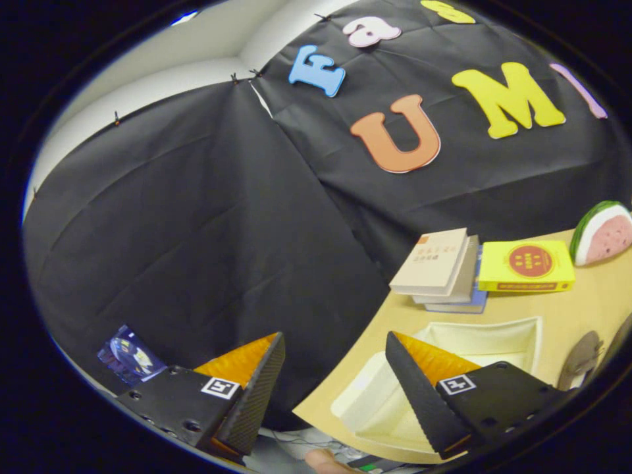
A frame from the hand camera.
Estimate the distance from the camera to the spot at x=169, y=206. about 705 millimeters
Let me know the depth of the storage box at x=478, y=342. about 242 millimeters
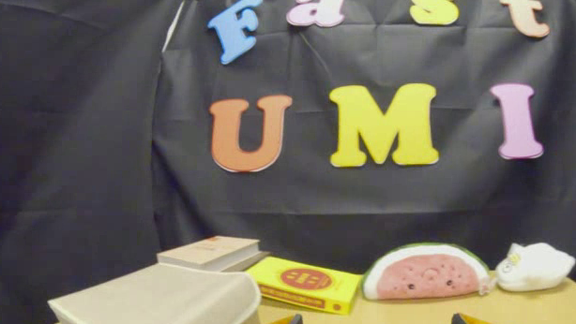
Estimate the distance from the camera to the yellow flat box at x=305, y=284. about 639 millimeters
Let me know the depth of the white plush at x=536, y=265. about 474 millimeters
